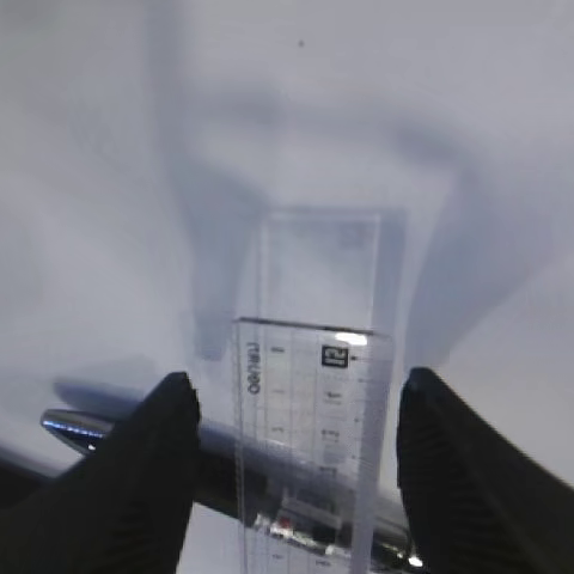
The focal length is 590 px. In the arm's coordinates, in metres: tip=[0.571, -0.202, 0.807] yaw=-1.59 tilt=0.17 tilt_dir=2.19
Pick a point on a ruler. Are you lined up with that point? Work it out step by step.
Ruler: at (307, 408)
Spot straight below the gripper: (293, 387)
Error right in the image ≈ 0.004 m
Error up in the image ≈ 0.001 m
Image right, in the arm's axes = (cos(yaw), sin(yaw)) = (cos(-1.59), sin(-1.59)) = (-0.019, -1.000)
Image up, in the arm's axes = (-sin(yaw), cos(yaw)) = (1.000, -0.019)
Move = error right × image right + error up × image up = 0.004 × (-0.019, -1.000) + 0.001 × (1.000, -0.019) = (0.001, -0.004) m
Goal = tip + move = (0.571, -0.202) + (0.001, -0.004) = (0.572, -0.206) m
Distance to move = √(0.001² + (-0.004)²) = 0.004 m
Lined up (within 0.02 m)? 0.004 < 0.02, so yes
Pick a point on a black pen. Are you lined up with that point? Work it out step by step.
Black pen: at (220, 481)
Spot straight below the gripper: (293, 387)
Error right in the image ≈ -0.016 m
Error up in the image ≈ -0.029 m
Image right, in the arm's axes = (cos(yaw), sin(yaw)) = (cos(-1.59), sin(-1.59)) = (-0.019, -1.000)
Image up, in the arm's axes = (-sin(yaw), cos(yaw)) = (1.000, -0.019)
Move = error right × image right + error up × image up = -0.016 × (-0.019, -1.000) + (-0.029) × (1.000, -0.019) = (-0.029, 0.017) m
Goal = tip + move = (0.571, -0.202) + (-0.029, 0.017) = (0.542, -0.185) m
Distance to move = √((-0.029)² + 0.017²) = 0.034 m
Lined up (within 0.02 m)? 0.034 ≥ 0.02, so no
